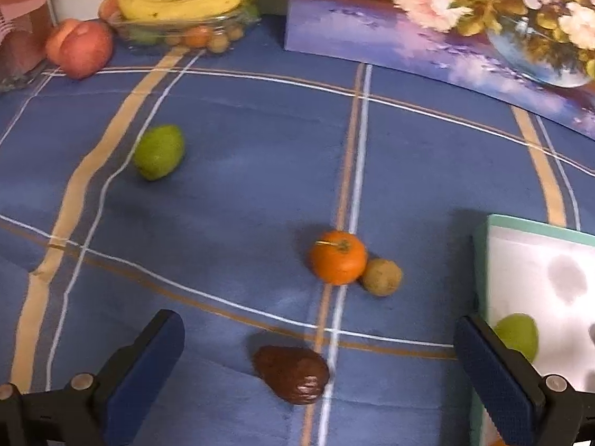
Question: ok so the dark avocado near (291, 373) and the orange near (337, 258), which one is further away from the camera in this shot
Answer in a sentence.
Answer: In terms of distance to the camera, between the dark avocado near (291, 373) and the orange near (337, 258) the larger belongs to the orange.

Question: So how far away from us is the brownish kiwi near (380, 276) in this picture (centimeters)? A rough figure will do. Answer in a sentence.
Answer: The distance from the camera to the brownish kiwi near (380, 276) is 20 centimeters.

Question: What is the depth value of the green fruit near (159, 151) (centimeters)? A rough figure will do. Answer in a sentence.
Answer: From where the picture was taken, the green fruit near (159, 151) is about 23 centimeters away.

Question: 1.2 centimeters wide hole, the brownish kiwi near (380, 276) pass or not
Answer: No.

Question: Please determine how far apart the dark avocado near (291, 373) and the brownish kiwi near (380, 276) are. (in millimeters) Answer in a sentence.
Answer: The distance from the dark avocado near (291, 373) to the brownish kiwi near (380, 276) is 82 millimeters.

